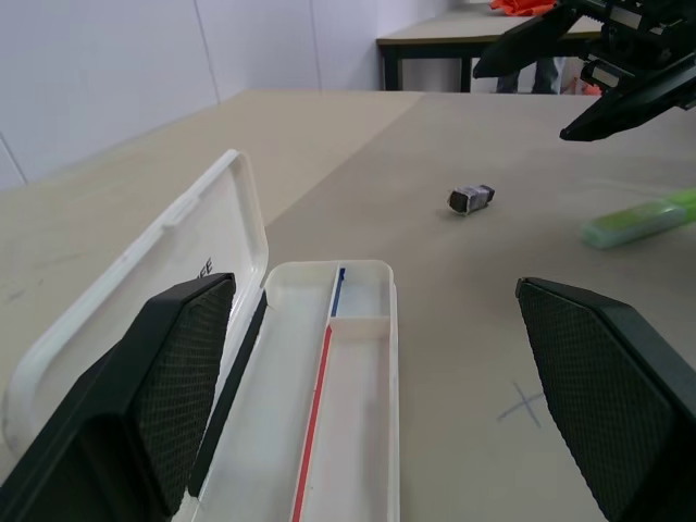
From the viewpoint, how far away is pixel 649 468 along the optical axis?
0.061 m

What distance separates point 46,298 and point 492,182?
383mm

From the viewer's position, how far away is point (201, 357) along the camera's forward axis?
0.081 metres

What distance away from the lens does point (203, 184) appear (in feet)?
0.653

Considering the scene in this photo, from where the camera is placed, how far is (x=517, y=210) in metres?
0.352

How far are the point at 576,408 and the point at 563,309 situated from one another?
1.8 centimetres

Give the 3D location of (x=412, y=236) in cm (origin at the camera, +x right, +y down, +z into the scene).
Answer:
(5.1, -2.1, 33.1)

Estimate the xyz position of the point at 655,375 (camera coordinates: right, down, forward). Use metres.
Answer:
(0.044, 0.016, 0.061)

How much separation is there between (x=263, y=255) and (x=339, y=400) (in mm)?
109

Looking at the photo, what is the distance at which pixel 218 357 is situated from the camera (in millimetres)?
93

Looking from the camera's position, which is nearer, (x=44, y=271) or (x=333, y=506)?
(x=333, y=506)

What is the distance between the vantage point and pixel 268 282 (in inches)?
11.02

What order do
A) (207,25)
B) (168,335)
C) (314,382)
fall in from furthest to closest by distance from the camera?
(207,25)
(314,382)
(168,335)

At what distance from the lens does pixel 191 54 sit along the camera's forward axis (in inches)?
28.05

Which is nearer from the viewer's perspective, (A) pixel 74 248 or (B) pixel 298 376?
(B) pixel 298 376

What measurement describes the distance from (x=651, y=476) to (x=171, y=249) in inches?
6.41

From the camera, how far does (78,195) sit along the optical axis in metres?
0.476

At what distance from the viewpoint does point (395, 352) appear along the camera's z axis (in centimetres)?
22.1

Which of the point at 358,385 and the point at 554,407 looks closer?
the point at 554,407

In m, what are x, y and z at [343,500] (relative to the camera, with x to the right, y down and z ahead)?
(-0.002, 0.094, 0.167)

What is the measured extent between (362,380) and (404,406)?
1.01 inches

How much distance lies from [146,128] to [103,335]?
625mm

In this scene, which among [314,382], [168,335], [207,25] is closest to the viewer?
[168,335]
